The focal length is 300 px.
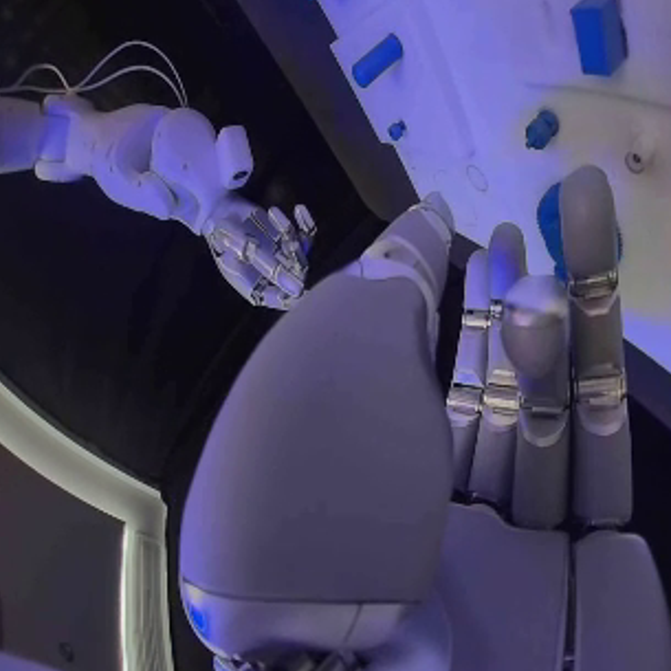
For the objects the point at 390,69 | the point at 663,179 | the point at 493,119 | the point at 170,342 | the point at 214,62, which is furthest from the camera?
the point at 170,342

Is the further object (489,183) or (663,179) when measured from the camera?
(489,183)

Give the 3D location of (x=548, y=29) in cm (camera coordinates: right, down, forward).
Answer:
(8.1, -10.4, 7.6)

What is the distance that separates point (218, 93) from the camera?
2.176 ft

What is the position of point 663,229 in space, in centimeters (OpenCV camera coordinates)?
(15.5, -4.2, 8.1)

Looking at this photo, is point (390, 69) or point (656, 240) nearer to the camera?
point (656, 240)

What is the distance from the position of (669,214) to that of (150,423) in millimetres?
1767

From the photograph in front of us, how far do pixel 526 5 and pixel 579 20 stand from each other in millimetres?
38

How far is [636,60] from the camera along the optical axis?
50 millimetres

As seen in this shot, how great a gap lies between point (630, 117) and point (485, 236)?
0.655ft

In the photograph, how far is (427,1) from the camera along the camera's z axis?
0.131 m

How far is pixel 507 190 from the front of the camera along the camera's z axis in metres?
0.191

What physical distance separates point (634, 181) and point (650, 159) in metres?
0.015

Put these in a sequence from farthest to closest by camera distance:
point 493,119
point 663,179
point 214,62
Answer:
point 214,62 > point 493,119 > point 663,179

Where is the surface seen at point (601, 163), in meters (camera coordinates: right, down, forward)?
(0.129, -0.071, 0.099)

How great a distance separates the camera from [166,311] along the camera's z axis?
44.14 inches

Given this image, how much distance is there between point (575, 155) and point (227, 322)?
4.297ft

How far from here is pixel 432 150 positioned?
0.247 metres

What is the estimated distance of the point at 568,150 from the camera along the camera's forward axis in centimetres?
11.5

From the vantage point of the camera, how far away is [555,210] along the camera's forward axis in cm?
14.1

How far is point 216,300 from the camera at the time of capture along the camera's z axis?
3.977 ft

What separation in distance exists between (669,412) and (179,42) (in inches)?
39.40

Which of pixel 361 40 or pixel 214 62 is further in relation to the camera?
pixel 214 62
